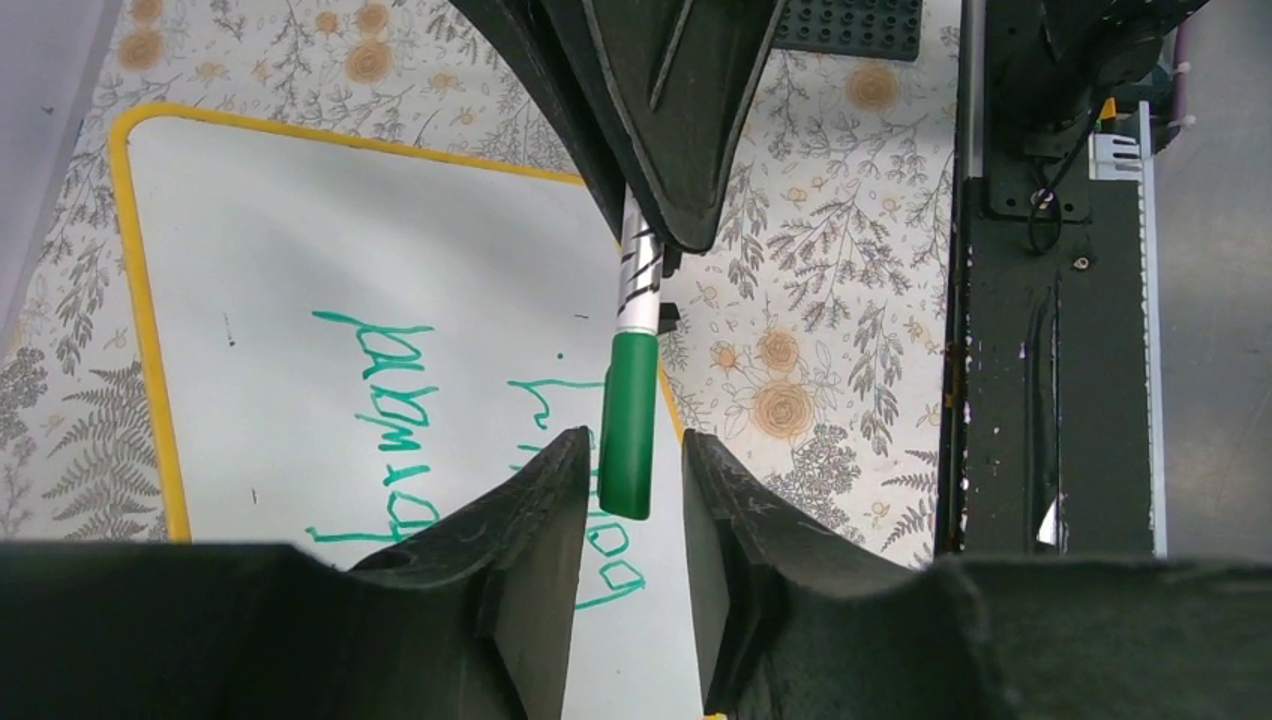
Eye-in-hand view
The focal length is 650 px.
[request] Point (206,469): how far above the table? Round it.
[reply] 9 inches
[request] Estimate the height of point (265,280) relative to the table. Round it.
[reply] 8 inches
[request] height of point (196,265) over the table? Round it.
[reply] 9 inches
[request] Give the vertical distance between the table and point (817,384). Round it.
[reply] 0 inches
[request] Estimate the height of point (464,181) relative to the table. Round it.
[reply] 4 inches
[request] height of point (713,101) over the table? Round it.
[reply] 12 inches
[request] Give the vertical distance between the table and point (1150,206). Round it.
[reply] 0 inches
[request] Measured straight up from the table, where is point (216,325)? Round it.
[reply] 8 inches
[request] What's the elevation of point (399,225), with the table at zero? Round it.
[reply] 6 inches
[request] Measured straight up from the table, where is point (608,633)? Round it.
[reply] 4 inches
